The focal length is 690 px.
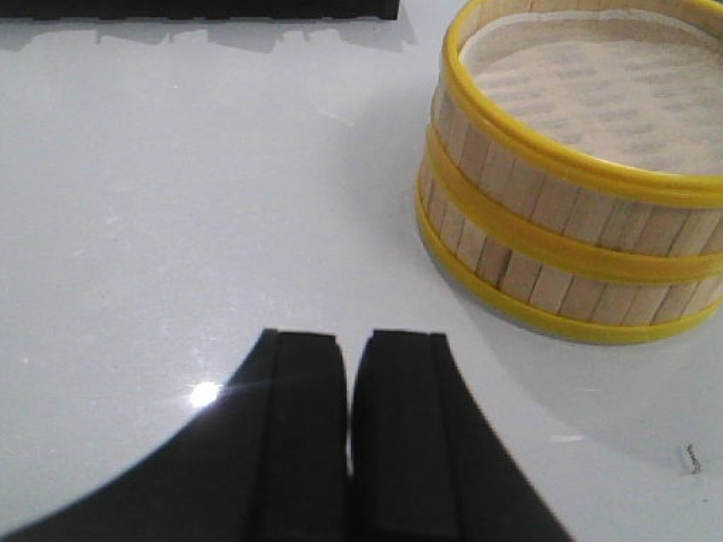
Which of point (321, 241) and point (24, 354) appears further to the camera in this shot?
point (321, 241)

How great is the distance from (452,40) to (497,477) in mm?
359

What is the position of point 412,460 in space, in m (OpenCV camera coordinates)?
(0.006, 0.022, 0.083)

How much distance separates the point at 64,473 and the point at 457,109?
0.27 metres

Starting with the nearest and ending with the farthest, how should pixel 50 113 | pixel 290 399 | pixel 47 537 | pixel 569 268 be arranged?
pixel 47 537 < pixel 290 399 < pixel 569 268 < pixel 50 113

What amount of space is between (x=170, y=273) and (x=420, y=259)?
160 millimetres

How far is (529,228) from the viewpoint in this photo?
376 mm

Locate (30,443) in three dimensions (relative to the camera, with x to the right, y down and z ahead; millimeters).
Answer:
(-165, 85, 352)

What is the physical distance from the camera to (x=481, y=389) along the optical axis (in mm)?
393

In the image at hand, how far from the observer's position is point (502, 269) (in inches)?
16.12

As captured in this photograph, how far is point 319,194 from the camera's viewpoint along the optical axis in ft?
1.60

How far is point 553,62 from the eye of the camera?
456 mm

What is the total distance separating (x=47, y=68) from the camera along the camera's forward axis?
565 mm

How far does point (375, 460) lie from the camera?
83 mm

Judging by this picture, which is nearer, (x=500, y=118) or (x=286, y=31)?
(x=500, y=118)

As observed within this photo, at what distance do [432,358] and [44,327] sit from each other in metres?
0.35

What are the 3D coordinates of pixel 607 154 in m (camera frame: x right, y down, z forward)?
(0.140, -0.066, 0.394)

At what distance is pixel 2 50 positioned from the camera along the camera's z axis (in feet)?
1.89

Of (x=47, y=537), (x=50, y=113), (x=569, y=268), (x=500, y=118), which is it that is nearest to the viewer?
(x=47, y=537)

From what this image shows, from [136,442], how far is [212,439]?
0.30 meters

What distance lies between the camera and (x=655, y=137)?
1.340 feet

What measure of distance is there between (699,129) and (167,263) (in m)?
0.34

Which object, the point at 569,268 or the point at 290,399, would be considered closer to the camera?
the point at 290,399
